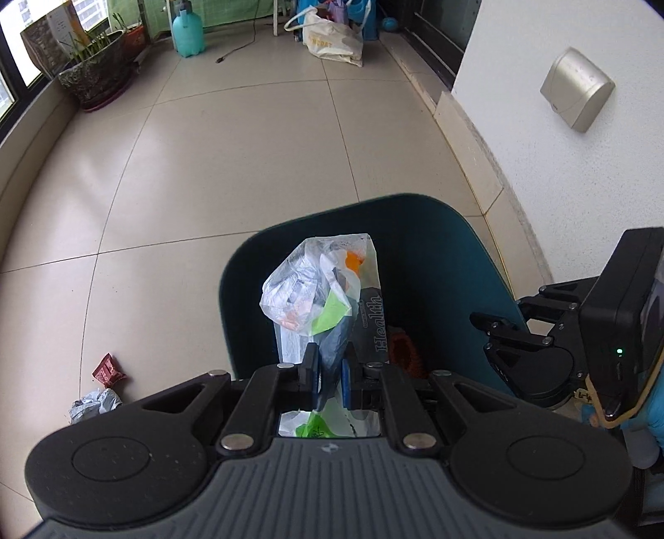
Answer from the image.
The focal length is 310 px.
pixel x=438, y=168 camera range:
65.5 cm.
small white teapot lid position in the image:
No small white teapot lid in this image.
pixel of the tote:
x=332, y=40
